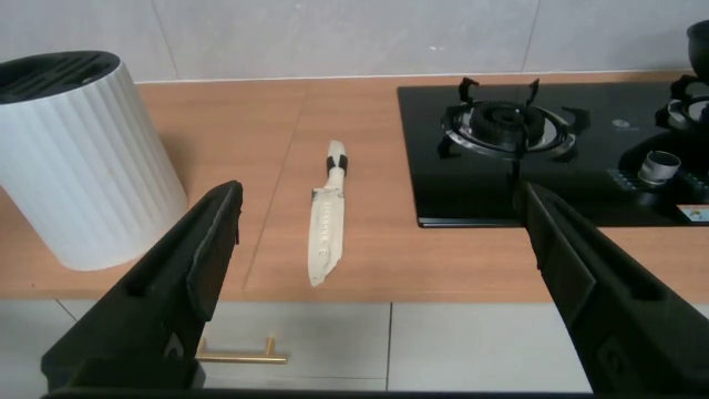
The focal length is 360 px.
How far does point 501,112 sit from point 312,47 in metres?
0.417

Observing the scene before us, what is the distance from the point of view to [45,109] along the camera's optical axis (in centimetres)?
28.9

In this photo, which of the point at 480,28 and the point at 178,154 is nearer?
the point at 178,154

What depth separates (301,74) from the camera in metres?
0.813

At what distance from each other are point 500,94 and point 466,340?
17.96 inches

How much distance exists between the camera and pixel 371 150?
0.554 meters

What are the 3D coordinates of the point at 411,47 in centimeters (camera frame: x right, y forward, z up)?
(12.5, 76.6, 32.3)

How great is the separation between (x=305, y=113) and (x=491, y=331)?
0.456m

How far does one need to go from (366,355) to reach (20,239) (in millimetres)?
456

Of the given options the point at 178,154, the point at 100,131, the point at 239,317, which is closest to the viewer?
the point at 100,131

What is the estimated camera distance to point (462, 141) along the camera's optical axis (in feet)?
1.830

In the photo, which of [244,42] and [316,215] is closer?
[316,215]

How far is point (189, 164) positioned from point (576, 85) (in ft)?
2.359

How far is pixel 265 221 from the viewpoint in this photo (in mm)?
446

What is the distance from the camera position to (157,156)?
0.405 meters

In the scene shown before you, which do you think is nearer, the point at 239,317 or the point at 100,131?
the point at 100,131

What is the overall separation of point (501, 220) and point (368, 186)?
0.172 m

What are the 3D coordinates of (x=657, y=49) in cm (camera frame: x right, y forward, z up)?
(64.1, 75.3, 31.5)

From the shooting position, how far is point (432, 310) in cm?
40.7

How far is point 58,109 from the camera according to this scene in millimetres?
294

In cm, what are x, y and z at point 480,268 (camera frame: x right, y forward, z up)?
(13.6, 38.5, -7.4)

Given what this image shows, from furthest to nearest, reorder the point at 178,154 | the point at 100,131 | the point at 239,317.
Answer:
the point at 178,154
the point at 239,317
the point at 100,131

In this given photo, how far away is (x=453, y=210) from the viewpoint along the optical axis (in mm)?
448
